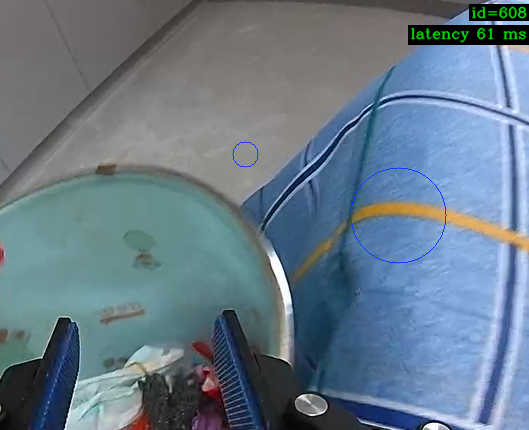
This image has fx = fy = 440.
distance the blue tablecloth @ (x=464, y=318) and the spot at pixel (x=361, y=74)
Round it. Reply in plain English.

approx 130 cm

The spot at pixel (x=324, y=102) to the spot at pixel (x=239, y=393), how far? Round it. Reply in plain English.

That's roughly 123 cm.

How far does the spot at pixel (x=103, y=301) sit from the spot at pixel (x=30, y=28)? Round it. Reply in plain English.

Approximately 106 cm.

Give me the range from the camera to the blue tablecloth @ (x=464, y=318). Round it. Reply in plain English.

About 13 cm.

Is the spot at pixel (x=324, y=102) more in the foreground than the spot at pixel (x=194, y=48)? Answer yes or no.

Yes

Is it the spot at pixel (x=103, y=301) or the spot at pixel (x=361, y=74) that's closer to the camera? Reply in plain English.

Going with the spot at pixel (x=103, y=301).

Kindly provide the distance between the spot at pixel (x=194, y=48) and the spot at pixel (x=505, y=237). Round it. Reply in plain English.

Approximately 158 cm.

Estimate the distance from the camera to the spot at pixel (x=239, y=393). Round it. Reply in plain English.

I'd say 9 cm.

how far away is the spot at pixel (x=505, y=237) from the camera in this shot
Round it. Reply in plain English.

Roughly 15 cm from the viewpoint.

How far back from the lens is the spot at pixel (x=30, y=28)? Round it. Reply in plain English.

102 cm from the camera.

